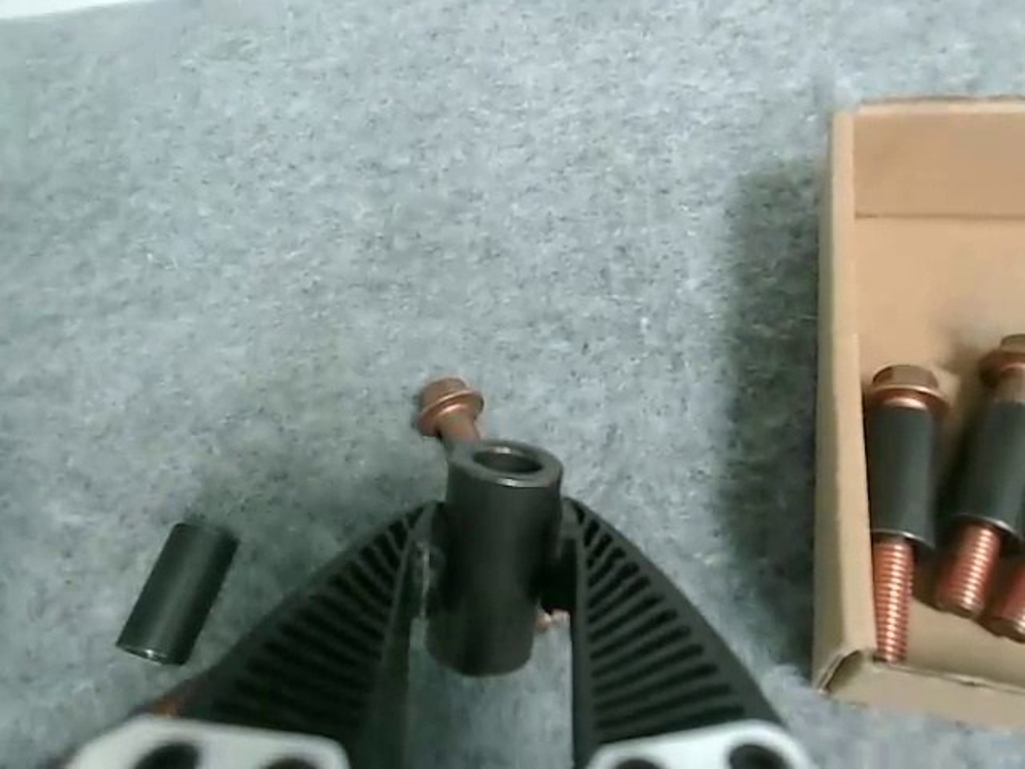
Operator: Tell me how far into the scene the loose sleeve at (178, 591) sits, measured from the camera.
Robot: 187 millimetres from the camera.
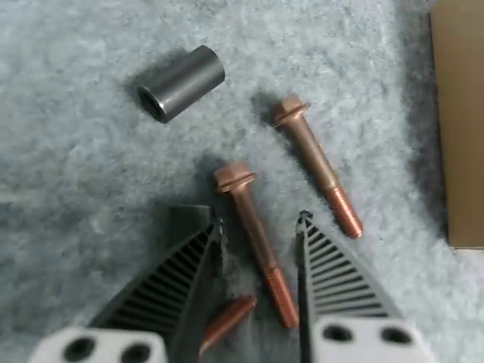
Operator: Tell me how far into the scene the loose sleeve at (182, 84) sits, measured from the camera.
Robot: 137 millimetres from the camera.
